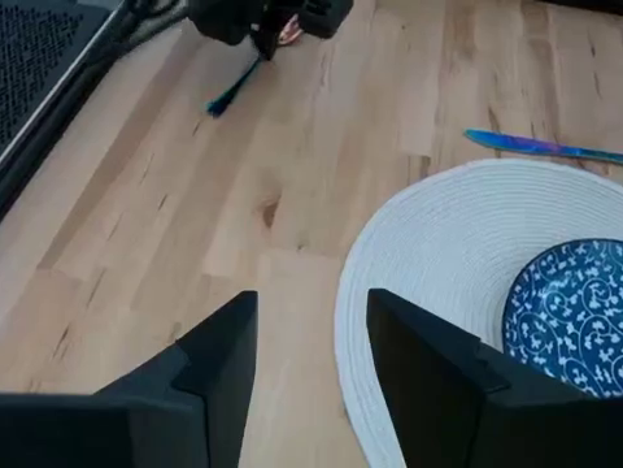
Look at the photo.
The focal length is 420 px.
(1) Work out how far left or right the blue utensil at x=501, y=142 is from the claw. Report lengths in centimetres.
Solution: Right: 21.8 cm
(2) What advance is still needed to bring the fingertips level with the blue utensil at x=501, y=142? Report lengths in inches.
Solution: 13.4 in
